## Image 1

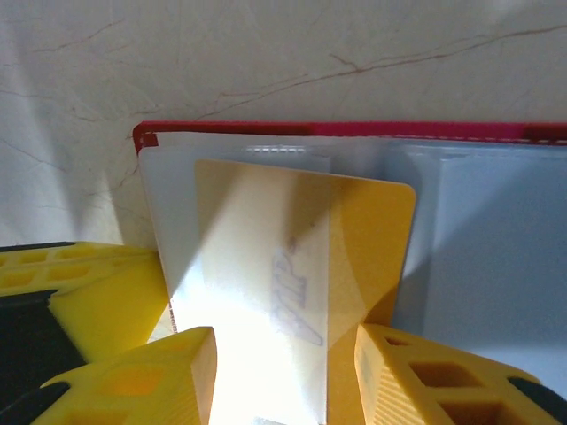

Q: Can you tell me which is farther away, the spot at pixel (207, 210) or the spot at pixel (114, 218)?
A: spot at pixel (114, 218)
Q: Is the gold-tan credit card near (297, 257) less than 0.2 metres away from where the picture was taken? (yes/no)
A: Yes
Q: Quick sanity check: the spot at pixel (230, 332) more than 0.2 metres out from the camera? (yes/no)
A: No
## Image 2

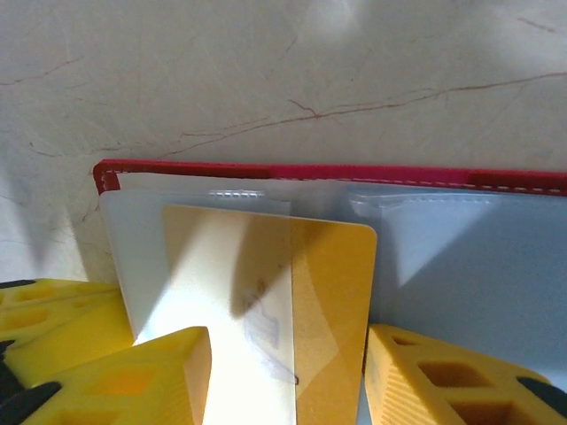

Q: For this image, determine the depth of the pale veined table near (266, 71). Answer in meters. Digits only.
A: 0.083
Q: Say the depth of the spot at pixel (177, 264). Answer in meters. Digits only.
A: 0.098
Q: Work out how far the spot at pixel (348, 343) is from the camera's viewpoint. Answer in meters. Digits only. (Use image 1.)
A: 0.095
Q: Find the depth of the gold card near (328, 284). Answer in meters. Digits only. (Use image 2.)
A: 0.083
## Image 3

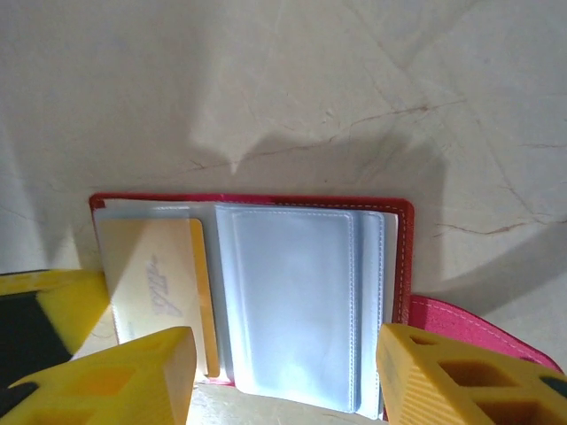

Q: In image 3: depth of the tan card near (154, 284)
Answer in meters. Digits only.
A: 0.172
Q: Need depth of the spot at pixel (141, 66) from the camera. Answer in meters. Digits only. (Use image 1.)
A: 0.103
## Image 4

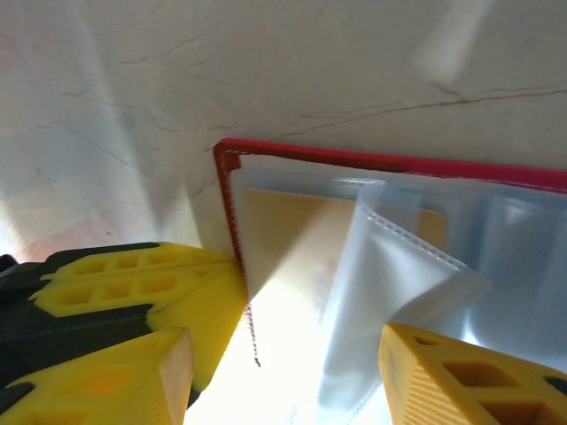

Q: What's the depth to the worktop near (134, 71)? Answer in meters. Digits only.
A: 0.119
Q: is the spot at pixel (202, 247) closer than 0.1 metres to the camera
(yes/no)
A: No
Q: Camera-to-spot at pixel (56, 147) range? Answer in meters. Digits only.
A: 0.173
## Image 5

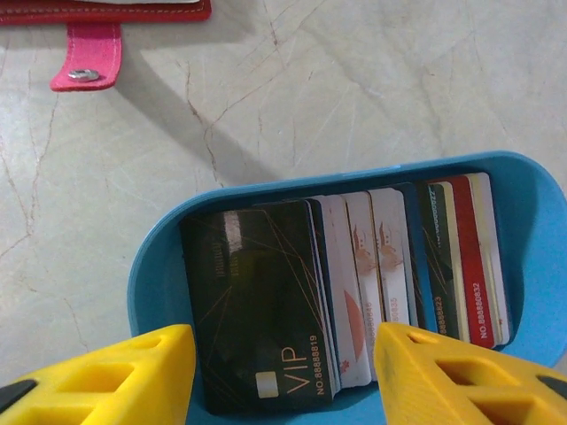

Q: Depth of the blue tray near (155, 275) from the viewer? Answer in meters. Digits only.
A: 0.131
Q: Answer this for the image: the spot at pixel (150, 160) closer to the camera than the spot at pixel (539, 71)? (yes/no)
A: Yes
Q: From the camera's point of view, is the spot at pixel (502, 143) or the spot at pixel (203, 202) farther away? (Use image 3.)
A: spot at pixel (203, 202)
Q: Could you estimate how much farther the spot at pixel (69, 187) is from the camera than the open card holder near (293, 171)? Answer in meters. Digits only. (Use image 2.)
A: 0.030
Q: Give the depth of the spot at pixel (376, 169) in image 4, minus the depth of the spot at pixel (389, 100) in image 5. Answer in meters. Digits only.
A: -0.103
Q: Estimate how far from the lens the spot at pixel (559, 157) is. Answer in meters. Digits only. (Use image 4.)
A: 0.066
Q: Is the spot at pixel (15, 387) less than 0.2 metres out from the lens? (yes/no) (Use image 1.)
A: Yes
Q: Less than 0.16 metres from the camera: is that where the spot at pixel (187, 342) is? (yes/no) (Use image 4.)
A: Yes
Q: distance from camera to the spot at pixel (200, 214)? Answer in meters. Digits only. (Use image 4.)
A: 0.133
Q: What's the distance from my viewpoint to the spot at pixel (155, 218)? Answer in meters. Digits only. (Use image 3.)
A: 0.163
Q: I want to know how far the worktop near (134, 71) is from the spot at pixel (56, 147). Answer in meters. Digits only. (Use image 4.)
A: 0.084
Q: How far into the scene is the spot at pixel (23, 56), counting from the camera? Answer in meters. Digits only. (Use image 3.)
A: 0.178
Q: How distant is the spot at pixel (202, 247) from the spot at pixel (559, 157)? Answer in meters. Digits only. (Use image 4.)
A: 0.117
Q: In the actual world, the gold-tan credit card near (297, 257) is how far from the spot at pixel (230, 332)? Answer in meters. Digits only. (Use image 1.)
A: 0.038
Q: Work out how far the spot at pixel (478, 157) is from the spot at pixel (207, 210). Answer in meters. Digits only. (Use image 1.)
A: 0.066
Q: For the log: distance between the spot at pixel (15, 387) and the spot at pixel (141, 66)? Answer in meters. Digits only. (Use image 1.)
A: 0.092
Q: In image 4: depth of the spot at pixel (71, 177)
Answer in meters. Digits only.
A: 0.178
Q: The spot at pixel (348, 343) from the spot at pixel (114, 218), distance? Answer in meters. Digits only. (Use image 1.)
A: 0.095
